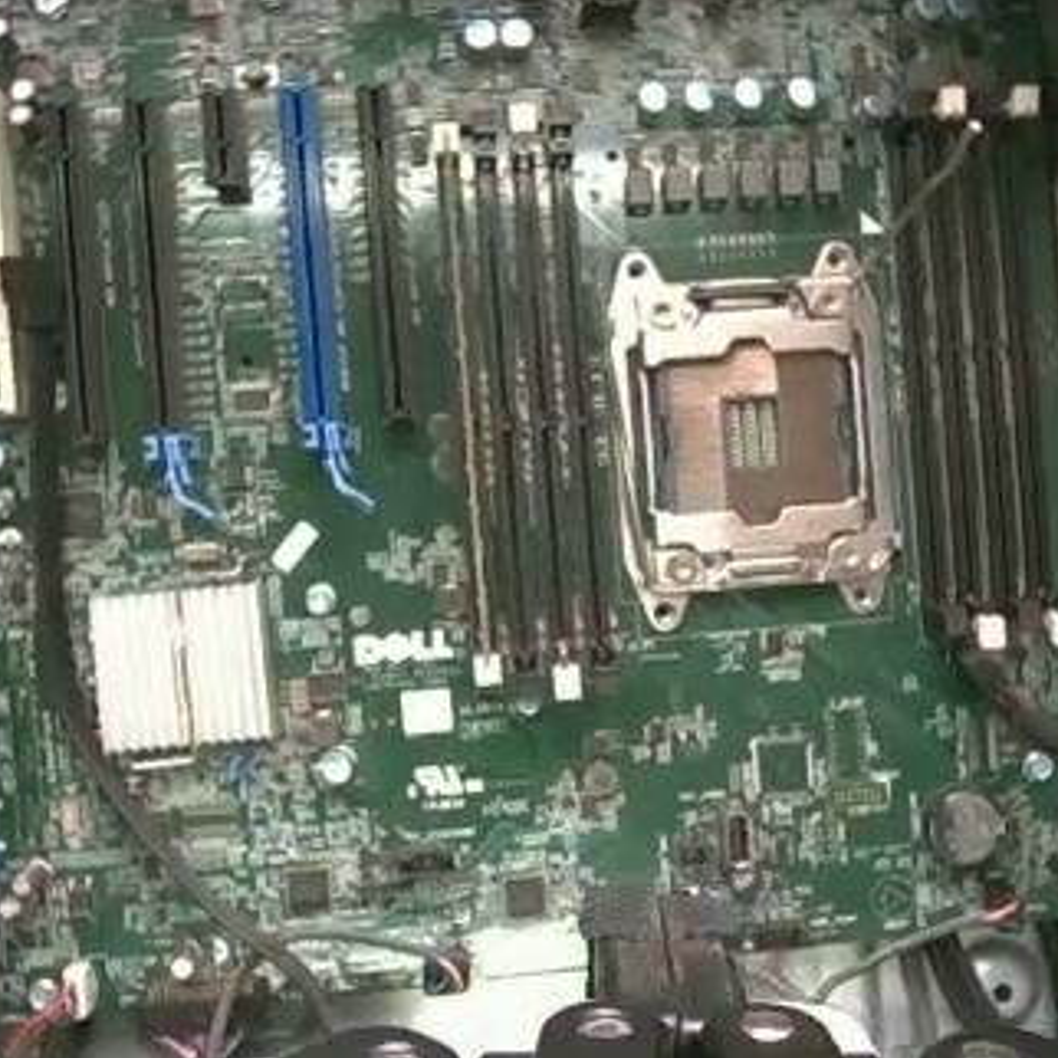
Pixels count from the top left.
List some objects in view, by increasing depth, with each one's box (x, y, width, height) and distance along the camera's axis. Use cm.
1. black cable: [0, 260, 335, 772], 32.5 cm
2. silver CPU socket: [608, 240, 292, 391], 35.7 cm
3. black cable: [923, 936, 82, 96], 37.5 cm

